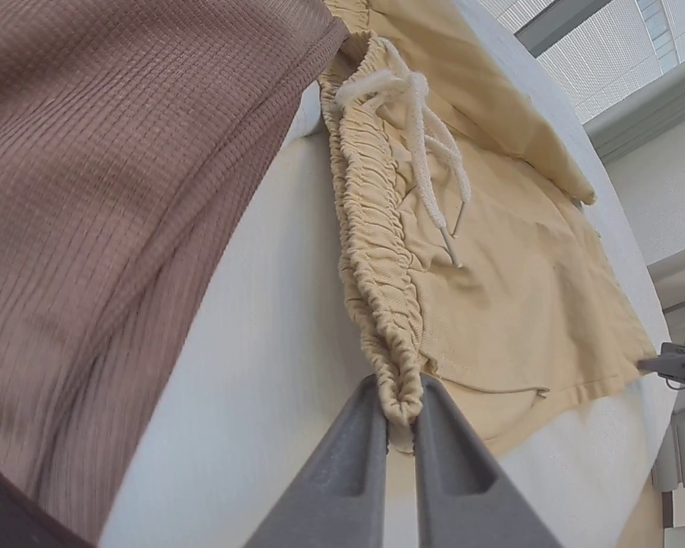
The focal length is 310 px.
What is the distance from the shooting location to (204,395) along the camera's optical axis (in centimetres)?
9.1

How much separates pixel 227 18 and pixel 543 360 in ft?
0.775

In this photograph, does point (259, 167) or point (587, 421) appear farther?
point (587, 421)

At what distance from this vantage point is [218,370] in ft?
0.312

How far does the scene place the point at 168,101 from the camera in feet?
0.253

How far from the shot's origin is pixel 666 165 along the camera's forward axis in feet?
3.814

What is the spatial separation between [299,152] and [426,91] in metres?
0.069

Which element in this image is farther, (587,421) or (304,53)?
(587,421)

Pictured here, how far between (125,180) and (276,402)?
0.263 ft

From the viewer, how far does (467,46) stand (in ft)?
0.454

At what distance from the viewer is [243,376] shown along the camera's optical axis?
9.9 cm

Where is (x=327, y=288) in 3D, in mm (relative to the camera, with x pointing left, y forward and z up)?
(6, 126, -6)

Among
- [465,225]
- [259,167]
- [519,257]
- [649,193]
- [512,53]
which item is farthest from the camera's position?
[649,193]

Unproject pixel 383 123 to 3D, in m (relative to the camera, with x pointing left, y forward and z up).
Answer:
(-0.018, 0.133, 0.071)

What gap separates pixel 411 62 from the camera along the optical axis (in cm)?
14.9

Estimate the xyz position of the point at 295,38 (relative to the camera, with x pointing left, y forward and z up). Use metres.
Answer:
(0.023, 0.103, 0.094)

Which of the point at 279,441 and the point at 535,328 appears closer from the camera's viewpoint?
the point at 279,441

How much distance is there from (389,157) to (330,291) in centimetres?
6.3

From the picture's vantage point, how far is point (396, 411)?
0.074m

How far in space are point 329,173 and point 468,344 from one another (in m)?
0.104

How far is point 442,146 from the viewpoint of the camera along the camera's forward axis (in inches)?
5.54

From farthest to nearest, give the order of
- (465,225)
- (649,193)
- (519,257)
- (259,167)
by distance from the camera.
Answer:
(649,193) → (519,257) → (465,225) → (259,167)
